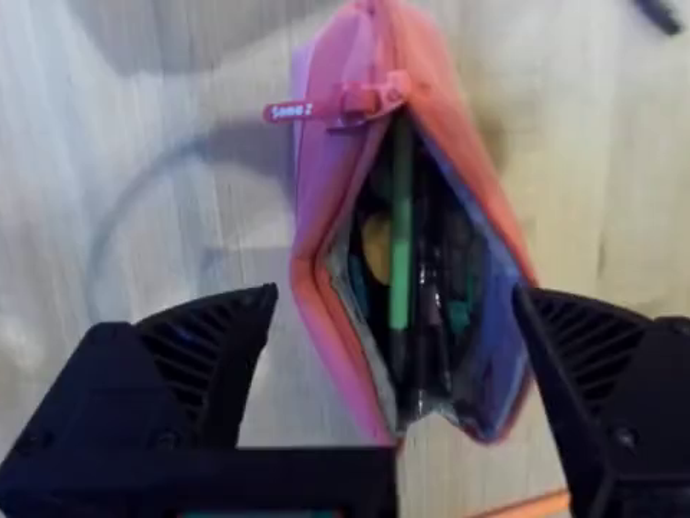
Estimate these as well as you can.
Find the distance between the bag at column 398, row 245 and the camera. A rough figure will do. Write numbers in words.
twenty-six centimetres
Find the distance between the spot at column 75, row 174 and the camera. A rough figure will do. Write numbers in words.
twenty-nine centimetres
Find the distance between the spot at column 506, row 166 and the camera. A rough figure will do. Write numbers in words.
thirty centimetres
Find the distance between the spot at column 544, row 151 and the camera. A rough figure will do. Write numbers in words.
thirty centimetres
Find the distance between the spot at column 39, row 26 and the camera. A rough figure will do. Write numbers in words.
twenty-seven centimetres
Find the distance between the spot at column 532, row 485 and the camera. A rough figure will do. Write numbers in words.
thirty-six centimetres
